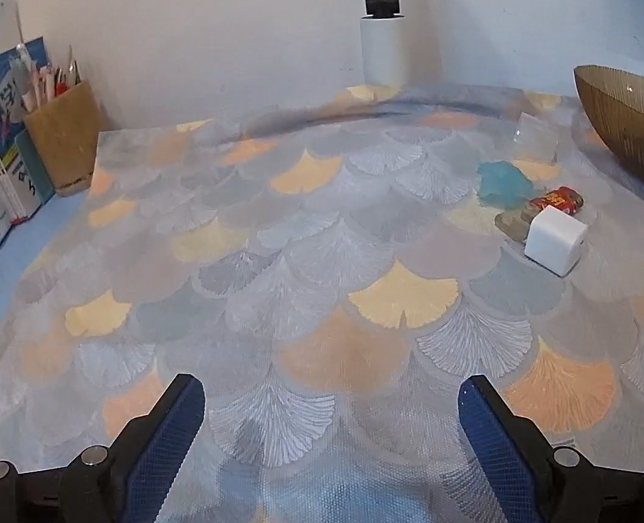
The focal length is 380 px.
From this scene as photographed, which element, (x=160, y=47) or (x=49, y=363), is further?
(x=160, y=47)

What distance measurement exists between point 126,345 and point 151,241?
100 millimetres

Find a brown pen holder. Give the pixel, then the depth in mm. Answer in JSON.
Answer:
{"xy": [60, 139], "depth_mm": 342}

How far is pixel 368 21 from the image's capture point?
29.3 centimetres

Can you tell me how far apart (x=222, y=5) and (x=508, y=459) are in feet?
1.51

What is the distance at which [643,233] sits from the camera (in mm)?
194

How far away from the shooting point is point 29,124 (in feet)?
1.04

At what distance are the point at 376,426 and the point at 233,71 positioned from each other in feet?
1.34

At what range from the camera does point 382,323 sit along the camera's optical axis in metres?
0.18

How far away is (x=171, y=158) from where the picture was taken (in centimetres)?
36.4

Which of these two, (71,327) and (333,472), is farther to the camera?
(71,327)

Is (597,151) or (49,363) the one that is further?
(597,151)

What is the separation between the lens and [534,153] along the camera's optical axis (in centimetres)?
28.6

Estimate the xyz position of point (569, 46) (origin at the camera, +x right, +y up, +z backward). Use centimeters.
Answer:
(31.0, 27.8, -34.2)

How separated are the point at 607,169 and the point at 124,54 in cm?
54.3

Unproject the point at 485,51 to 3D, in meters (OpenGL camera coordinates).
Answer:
(0.193, 0.252, -0.367)

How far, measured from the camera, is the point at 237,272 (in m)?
0.22

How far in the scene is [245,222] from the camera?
10.23 inches
